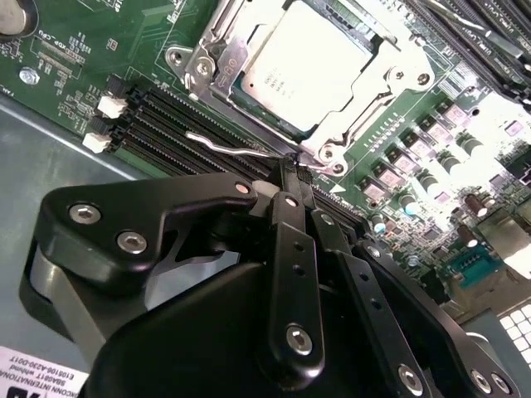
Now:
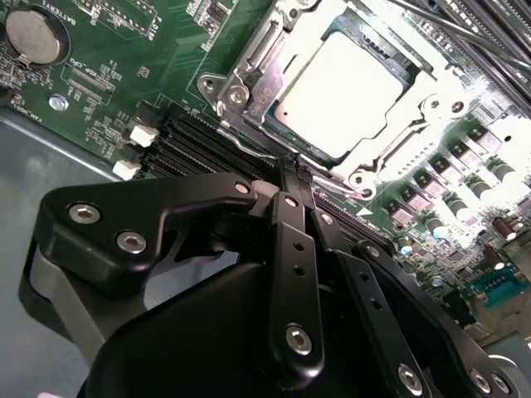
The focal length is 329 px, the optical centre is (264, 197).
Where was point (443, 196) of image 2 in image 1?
[414, 172]
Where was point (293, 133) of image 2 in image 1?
[262, 106]
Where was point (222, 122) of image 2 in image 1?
[191, 95]
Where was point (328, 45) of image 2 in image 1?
[290, 14]
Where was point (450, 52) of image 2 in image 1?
[413, 23]
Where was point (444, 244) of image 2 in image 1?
[418, 222]
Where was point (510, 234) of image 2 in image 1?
[481, 210]
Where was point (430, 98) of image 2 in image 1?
[394, 69]
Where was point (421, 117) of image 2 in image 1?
[388, 89]
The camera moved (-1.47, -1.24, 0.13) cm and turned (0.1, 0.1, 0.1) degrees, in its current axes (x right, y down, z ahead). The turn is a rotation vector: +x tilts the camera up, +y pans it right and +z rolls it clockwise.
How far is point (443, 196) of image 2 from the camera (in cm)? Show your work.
Same point in image 1: (414, 172)
Lens distortion: small
With the camera's turn undone = (414, 172) rotated by (-0.1, -0.1, -0.1) degrees = (413, 172)
Parallax in x = 413 - 443 = -30 px
Pixels from centre = 413 - 264 = 149 px
Depth = (focal length * move right - pixels from centre * move ahead) / parallax = (329 * (-1.47) - 149 * 0.13) / (-30) = (-483.63 - 19.37) / (-30) = -503 / (-30) = 16.8 cm
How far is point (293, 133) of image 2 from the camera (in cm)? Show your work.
Same point in image 1: (262, 106)
Lens distortion: small
With the camera's turn undone = (262, 106) rotated by (-0.1, -0.1, -0.1) degrees = (261, 107)
Parallax in x = 261 - 293 = -32 px
Pixels from centre = 261 - 264 = -3 px
Depth = (focal length * move right - pixels from centre * move ahead) / parallax = (329 * (-1.47) - (-3) * 0.13) / (-32) = (-483.63 - (-0.39)) / (-32) = -483.24 / (-32) = 15.1 cm
